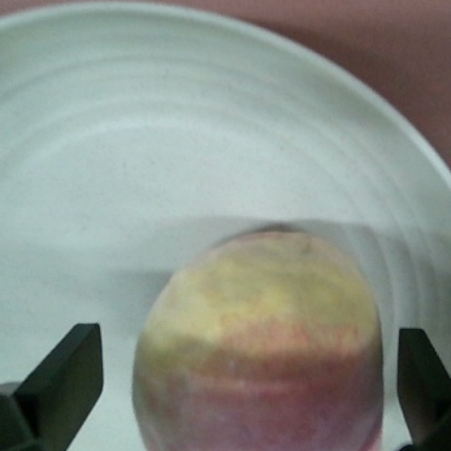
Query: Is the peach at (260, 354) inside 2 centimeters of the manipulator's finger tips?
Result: no
